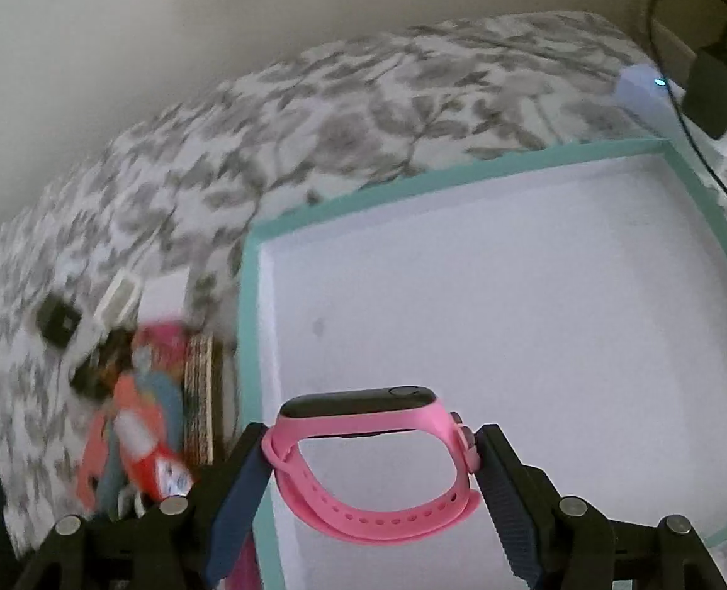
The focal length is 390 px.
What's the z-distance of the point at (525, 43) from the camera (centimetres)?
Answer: 31.1
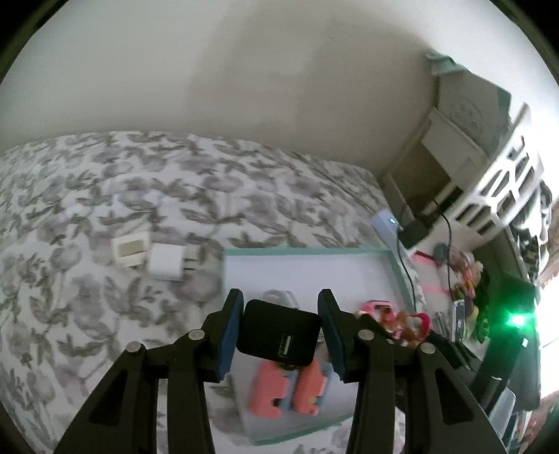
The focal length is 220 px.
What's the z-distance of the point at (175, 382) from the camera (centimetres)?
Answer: 5.0
